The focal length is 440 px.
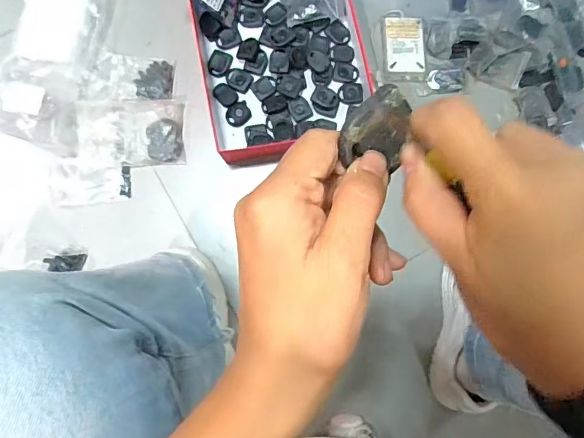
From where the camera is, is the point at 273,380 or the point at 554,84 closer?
the point at 273,380

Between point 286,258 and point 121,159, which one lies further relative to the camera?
point 121,159

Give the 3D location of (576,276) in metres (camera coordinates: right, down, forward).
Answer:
(0.098, 0.020, 0.139)

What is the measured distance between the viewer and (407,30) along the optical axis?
66.4 centimetres

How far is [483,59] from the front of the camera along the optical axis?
0.65 m

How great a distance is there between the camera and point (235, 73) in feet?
2.21

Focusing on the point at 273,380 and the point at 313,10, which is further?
the point at 313,10

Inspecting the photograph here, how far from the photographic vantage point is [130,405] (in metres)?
0.23

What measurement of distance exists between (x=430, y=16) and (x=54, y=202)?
63.7cm

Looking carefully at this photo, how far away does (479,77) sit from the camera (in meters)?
0.65

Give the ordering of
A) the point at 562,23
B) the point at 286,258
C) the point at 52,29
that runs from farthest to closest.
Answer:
1. the point at 52,29
2. the point at 562,23
3. the point at 286,258

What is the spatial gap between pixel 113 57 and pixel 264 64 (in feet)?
0.72

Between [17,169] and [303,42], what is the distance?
1.487ft

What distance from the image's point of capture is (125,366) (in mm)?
240

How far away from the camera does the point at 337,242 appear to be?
0.16 meters

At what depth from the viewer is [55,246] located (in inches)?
25.85

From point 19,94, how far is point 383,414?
0.67 meters

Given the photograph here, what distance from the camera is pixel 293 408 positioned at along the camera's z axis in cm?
16.7

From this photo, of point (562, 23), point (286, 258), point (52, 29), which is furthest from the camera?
point (52, 29)

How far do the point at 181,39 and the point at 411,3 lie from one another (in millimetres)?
362

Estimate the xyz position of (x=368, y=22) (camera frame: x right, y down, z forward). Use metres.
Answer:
(0.124, -0.309, 0.675)

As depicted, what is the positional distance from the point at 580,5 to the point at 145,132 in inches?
28.22

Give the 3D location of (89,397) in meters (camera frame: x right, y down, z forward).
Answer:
(-0.091, 0.082, 0.218)
